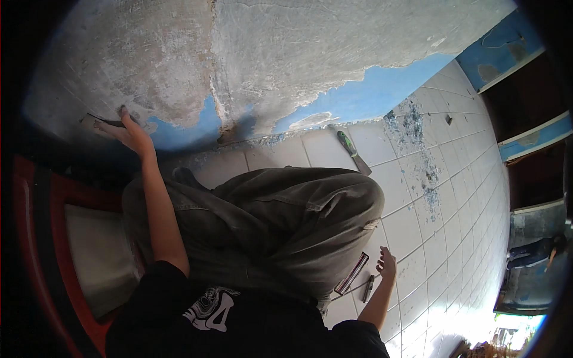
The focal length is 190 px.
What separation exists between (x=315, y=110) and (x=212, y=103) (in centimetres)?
31.8

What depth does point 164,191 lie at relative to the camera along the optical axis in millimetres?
289

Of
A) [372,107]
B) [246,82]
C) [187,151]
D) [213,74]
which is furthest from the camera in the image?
[372,107]

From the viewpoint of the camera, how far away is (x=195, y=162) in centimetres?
54.8

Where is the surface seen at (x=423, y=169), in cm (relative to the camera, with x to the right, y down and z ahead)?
(62.3, -5.8, 74.6)

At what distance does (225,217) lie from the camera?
38.6 cm

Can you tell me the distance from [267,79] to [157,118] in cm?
25.9

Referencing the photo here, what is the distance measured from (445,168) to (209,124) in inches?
45.16

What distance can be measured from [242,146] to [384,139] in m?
0.585

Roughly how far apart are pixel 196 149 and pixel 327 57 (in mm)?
466

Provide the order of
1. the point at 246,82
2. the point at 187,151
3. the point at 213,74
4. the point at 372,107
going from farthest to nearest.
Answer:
the point at 372,107, the point at 187,151, the point at 246,82, the point at 213,74

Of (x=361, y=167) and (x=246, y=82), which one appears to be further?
(x=361, y=167)

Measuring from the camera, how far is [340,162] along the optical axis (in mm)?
648

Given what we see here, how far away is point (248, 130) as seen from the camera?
0.540 metres

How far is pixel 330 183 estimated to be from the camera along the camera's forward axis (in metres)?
0.374

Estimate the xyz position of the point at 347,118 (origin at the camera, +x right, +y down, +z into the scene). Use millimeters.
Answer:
(201, -247, 674)

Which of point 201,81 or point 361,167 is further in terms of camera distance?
point 361,167

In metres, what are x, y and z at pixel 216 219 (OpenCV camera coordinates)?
(-0.178, 0.085, 0.379)

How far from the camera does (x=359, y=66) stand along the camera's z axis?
360 mm

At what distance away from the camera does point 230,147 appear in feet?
1.913

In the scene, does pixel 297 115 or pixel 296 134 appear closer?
pixel 297 115

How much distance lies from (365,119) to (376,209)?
0.510 metres

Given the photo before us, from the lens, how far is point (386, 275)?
0.440 metres
